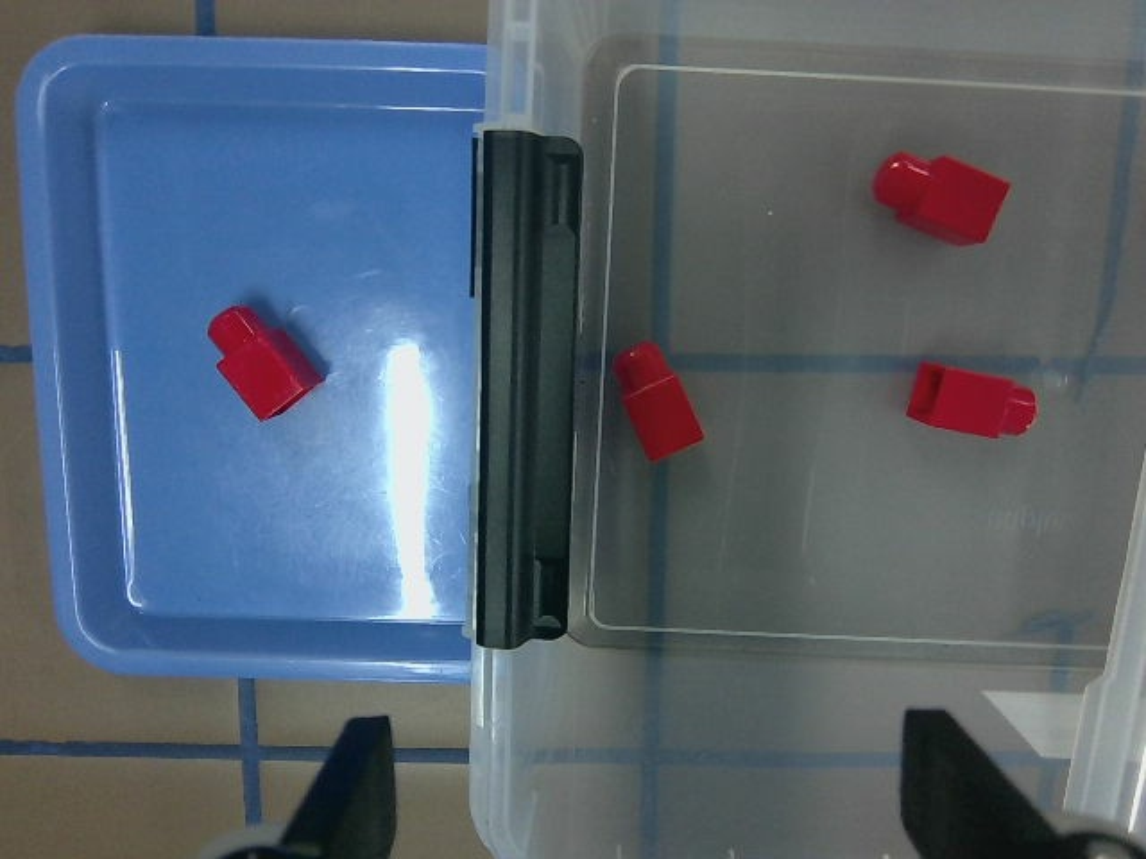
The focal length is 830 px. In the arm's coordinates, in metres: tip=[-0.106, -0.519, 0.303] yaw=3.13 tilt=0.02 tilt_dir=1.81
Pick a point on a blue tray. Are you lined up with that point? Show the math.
Blue tray: at (208, 174)
Spot straight below the gripper: (602, 466)
Offset right in the picture: about -0.205 m
Offset up in the picture: about 0.160 m
Picture right, in the arm's axes = (cos(yaw), sin(yaw)) = (cos(3.13), sin(3.13)) = (-1.000, 0.012)
Picture up, in the arm's axes = (-sin(yaw), cos(yaw)) = (-0.012, -1.000)
Move = offset right * picture right + offset up * picture up = -0.205 * (-1.000, 0.012) + 0.160 * (-0.012, -1.000) = (0.203, -0.162) m
Target = tip + move = (-0.106, -0.519) + (0.203, -0.162) = (0.097, -0.681) m
Distance to move = sqrt(0.203^2 + (-0.162)^2) = 0.260 m
Lined up (within 0.02 m)? 0.260 >= 0.02, so no
